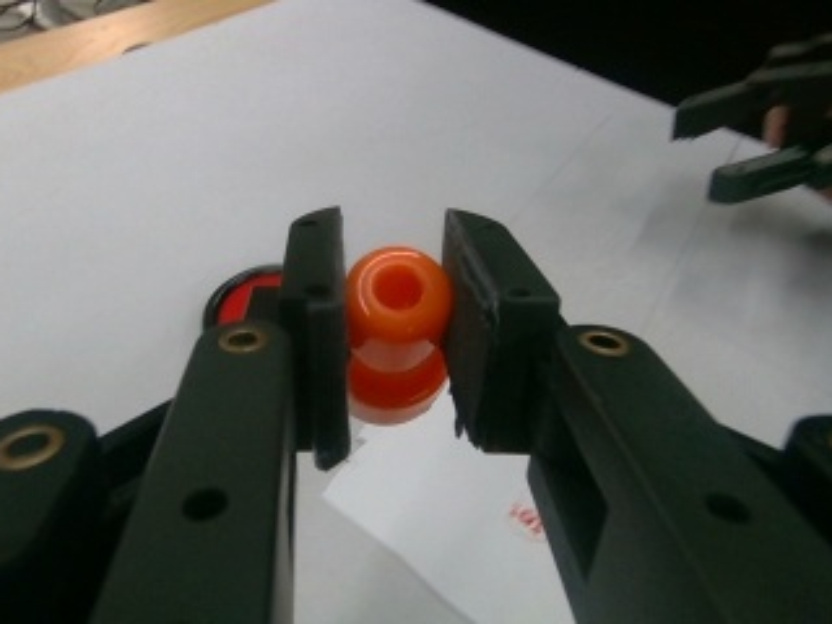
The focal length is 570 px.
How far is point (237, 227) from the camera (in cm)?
30.1
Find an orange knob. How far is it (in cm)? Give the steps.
Position in the image: (396, 282)
Endpoints: (399, 248), (399, 422)
Apparent span = 422 - 248 = 174 px
Real span ≈ 3.3 cm
Depth = focal length · real span / apparent span = 570 · 3.3 / 174 = 10.8 cm
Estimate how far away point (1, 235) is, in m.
0.27
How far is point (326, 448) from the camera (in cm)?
8.6
